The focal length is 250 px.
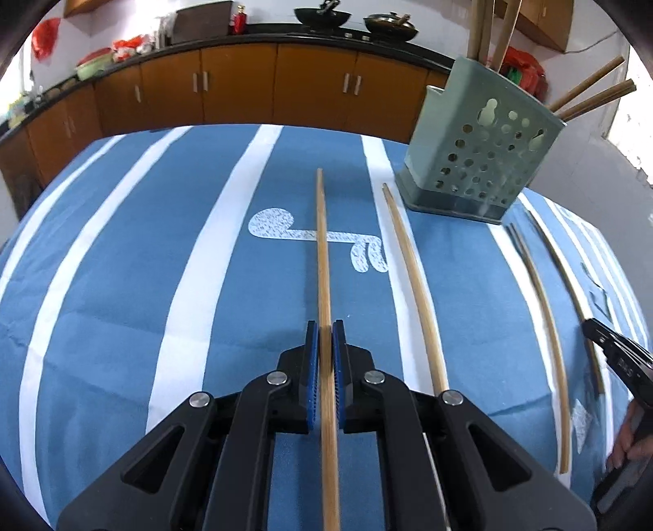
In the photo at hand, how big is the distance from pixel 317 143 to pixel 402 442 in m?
0.293

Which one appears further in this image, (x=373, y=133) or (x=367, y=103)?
(x=373, y=133)

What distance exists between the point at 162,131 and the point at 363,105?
1142 millimetres

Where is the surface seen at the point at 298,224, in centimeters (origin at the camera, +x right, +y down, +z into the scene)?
(-1.9, -3.0, 18.3)

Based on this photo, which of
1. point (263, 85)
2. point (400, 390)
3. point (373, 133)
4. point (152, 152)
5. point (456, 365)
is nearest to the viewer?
point (400, 390)

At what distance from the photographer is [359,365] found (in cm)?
8.3

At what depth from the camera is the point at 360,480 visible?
8.5cm

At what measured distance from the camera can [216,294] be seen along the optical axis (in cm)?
13.8

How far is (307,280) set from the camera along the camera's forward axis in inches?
6.03

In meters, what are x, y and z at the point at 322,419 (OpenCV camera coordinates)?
(-0.001, 0.070, 0.099)

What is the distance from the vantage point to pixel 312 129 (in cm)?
29.7

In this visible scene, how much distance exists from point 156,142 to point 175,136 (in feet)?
0.093

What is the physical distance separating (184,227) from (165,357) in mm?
98

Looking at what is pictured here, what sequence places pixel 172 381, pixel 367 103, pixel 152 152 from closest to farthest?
pixel 172 381
pixel 152 152
pixel 367 103

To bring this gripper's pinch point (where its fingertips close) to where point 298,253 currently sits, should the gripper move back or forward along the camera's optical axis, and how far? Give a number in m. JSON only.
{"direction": "forward", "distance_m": 0.035}

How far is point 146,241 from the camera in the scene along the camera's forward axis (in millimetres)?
152

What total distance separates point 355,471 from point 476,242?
210 millimetres

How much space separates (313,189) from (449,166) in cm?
11.9

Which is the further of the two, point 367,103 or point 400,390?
point 367,103

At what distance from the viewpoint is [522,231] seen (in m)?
0.241

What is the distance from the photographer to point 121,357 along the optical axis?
0.329 ft

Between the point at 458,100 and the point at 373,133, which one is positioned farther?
the point at 373,133

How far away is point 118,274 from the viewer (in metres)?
0.131

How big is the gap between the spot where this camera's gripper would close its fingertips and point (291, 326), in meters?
0.018

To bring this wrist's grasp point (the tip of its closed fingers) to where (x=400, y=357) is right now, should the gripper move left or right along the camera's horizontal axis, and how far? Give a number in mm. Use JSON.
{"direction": "right", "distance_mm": 42}

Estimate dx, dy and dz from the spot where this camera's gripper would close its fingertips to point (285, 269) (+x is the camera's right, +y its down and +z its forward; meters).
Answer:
(-0.024, -0.032, 0.025)

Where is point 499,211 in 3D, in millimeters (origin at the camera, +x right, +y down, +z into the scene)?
(189, -58, 222)
